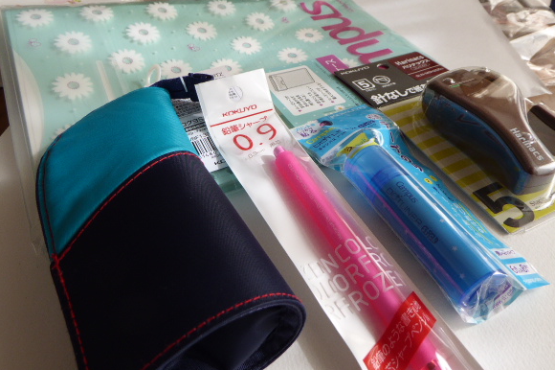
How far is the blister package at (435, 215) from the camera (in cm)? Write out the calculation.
Opposite edges: (327, 116), (510, 304)
Actual size: about 14.4 cm
Size in the image = sqrt((510 - 327)^2 + (304 - 116)^2) = 262 px
Focal length: about 420 px
Depth = focal length * actual size / size in the image = 420 * 14.4 / 262 = 23.1 cm
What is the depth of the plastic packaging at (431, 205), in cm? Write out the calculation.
Opposite edges: (324, 116), (508, 305)
Actual size: about 14.5 cm
Size in the image = sqrt((508 - 324)^2 + (305 - 116)^2) = 264 px
Depth = focal length * actual size / size in the image = 420 * 14.5 / 264 = 23.1 cm
